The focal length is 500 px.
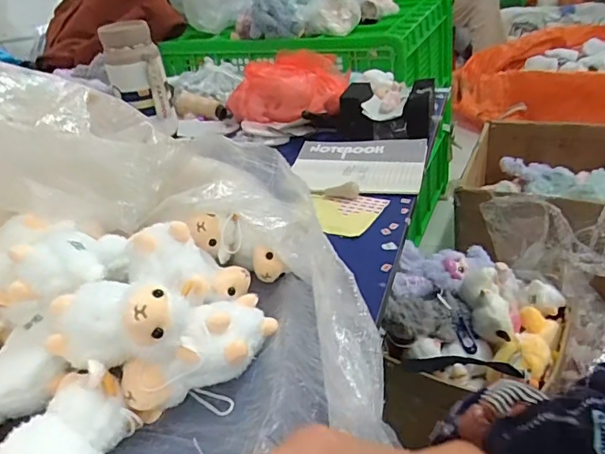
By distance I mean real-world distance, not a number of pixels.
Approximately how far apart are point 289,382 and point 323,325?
0.192ft

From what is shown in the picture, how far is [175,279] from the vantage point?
15.11 inches

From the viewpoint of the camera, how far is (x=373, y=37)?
42.30 inches

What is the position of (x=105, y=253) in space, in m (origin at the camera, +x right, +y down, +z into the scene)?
(-0.177, 0.024, 0.461)

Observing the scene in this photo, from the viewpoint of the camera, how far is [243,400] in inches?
15.84

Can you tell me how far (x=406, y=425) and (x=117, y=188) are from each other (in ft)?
1.983

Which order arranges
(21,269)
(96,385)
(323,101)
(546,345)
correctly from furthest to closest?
(323,101) → (546,345) → (21,269) → (96,385)

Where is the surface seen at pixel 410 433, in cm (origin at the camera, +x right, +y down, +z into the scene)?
(18.3, 34.8, 82.8)

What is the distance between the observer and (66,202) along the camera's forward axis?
477 mm

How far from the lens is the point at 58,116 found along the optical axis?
565 millimetres

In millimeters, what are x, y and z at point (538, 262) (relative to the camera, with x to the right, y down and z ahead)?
(405, 60, 825)

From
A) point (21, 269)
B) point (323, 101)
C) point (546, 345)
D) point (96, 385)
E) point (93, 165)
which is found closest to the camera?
point (96, 385)

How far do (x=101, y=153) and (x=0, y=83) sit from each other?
6.55 inches

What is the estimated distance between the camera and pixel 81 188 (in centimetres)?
49.6

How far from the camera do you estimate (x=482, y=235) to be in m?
1.279

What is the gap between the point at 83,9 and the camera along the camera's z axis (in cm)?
121.6

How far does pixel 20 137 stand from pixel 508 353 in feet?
2.341

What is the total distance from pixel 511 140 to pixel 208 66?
35.37 inches

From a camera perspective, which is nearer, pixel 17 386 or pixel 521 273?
pixel 17 386

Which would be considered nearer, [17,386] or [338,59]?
[17,386]

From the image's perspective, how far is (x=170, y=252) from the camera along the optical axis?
1.408 feet

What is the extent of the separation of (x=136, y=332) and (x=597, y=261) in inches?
27.41

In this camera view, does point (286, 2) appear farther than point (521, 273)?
Yes
